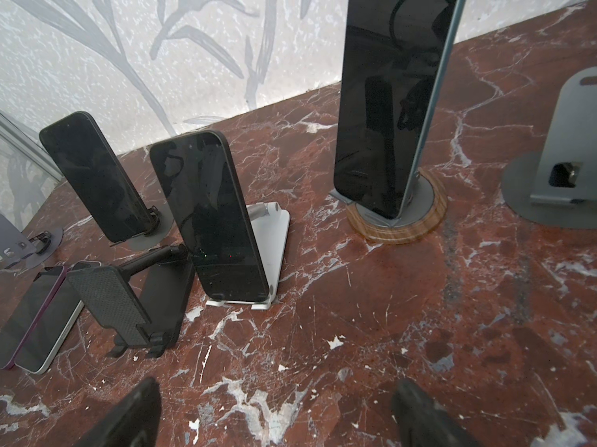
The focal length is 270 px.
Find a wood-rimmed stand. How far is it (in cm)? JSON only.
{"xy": [433, 221], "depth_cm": 24.3}
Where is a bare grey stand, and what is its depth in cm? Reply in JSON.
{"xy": [579, 164], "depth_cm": 18.1}
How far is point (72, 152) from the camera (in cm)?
31.4
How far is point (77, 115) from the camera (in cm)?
29.6
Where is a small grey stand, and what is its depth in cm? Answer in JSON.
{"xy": [15, 241], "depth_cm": 46.1}
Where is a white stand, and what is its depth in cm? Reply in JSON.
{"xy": [273, 245], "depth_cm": 29.1}
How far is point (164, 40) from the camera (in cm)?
46.7
